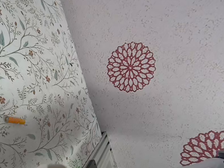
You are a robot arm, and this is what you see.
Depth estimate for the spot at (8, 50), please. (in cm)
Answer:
The spot at (8, 50) sits about 36.4 cm away.
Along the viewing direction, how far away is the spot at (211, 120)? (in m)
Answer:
I'd estimate 0.738 m.
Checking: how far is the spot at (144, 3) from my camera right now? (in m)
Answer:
Maybe 0.731 m.
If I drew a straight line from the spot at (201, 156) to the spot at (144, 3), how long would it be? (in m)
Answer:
Around 0.540 m.
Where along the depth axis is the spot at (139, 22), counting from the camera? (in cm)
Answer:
Estimated at 74.1 cm.
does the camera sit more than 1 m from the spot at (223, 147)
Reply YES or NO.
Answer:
NO
